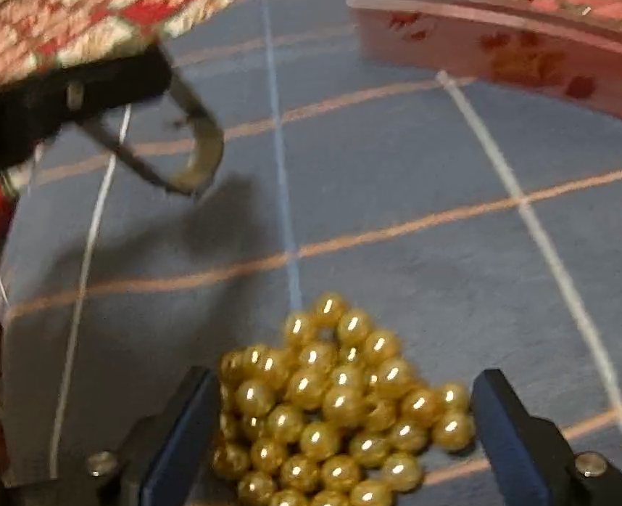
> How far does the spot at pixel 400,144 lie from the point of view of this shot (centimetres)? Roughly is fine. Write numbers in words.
nineteen centimetres
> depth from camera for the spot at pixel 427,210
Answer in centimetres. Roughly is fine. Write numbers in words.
sixteen centimetres
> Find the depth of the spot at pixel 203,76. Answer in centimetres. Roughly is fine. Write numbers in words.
twenty-five centimetres
